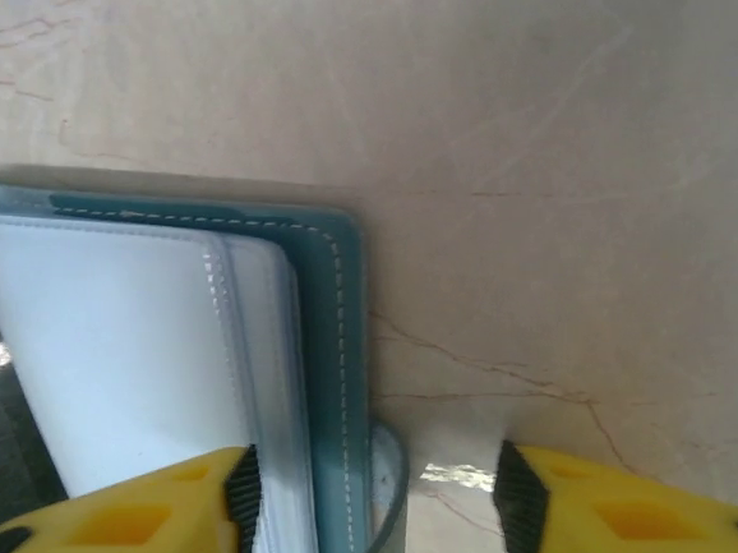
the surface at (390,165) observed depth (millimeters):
74
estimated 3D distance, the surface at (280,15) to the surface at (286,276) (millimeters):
38
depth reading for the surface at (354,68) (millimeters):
70
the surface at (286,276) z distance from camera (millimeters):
80
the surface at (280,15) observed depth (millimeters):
70
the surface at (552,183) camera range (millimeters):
69
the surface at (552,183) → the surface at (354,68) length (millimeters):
32
